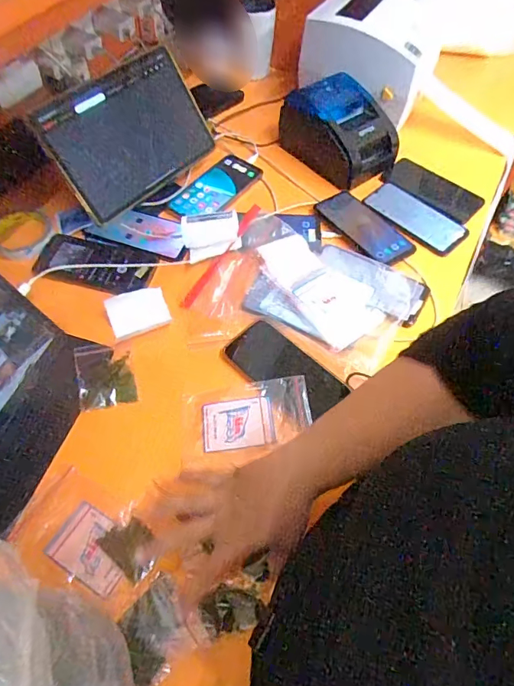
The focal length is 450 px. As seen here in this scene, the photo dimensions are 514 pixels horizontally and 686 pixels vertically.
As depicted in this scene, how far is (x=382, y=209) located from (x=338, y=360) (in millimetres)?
311

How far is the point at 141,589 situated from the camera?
44.8 centimetres

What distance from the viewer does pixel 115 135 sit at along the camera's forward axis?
67.7cm

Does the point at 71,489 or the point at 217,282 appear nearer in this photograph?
the point at 71,489

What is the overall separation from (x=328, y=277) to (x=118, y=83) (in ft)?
1.327

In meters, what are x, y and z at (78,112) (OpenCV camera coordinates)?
(-0.249, -0.321, 0.635)

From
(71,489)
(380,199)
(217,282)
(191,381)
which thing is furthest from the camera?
(380,199)

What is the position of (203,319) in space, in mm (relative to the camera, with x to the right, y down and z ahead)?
(-74, -32, 627)

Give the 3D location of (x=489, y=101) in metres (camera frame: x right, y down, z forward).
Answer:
(0.692, -0.717, 1.351)

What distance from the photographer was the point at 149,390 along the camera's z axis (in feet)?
1.906

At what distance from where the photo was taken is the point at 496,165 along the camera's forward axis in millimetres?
872

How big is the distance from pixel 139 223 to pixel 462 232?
507mm

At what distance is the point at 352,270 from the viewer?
65.6 cm

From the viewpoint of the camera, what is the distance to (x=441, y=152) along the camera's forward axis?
866mm

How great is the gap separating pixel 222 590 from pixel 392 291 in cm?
43.2

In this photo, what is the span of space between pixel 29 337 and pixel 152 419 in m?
0.186

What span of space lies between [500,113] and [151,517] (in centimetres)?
154.8

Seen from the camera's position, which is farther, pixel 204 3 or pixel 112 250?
pixel 204 3

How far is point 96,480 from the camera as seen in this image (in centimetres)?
51.8

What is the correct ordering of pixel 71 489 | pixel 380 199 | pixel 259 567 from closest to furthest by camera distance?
pixel 259 567 → pixel 71 489 → pixel 380 199

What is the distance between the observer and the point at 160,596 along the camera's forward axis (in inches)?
17.40

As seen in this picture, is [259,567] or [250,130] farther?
[250,130]

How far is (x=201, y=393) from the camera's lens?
1.890ft
